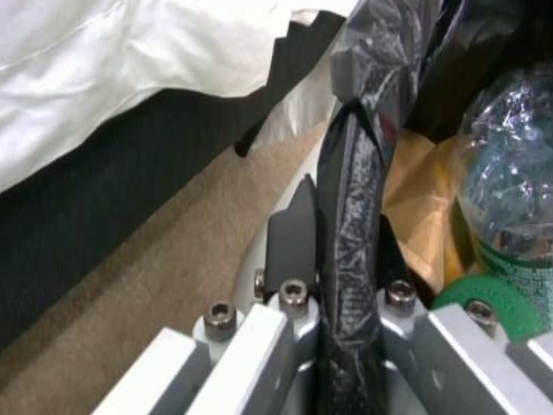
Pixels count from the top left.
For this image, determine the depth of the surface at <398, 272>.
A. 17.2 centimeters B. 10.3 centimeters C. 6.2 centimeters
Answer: B. 10.3 centimeters
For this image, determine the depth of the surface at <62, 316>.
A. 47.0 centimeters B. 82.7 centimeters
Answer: A. 47.0 centimeters
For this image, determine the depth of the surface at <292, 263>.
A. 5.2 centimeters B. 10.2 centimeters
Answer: B. 10.2 centimeters
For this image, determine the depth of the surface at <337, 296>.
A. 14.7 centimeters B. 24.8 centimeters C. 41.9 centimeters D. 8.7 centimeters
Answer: D. 8.7 centimeters
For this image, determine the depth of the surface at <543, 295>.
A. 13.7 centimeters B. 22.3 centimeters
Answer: A. 13.7 centimeters
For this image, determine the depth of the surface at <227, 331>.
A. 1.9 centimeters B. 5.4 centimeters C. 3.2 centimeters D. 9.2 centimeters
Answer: D. 9.2 centimeters
